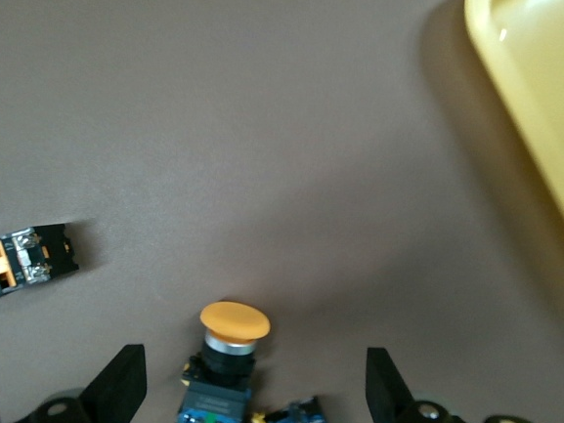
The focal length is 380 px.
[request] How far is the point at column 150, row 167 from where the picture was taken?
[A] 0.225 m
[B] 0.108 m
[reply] [A]
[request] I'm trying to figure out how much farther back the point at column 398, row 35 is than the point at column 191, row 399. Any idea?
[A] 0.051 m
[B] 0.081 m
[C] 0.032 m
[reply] [C]
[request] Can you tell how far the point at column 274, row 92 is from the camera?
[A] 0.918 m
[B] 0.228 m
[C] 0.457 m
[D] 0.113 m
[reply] [B]
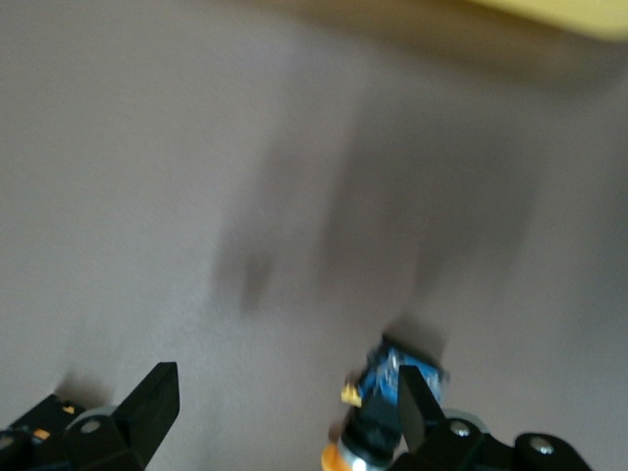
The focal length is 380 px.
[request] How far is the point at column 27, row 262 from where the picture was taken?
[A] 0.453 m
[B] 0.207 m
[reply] [B]
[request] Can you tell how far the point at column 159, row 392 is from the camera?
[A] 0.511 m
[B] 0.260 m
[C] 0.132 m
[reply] [C]
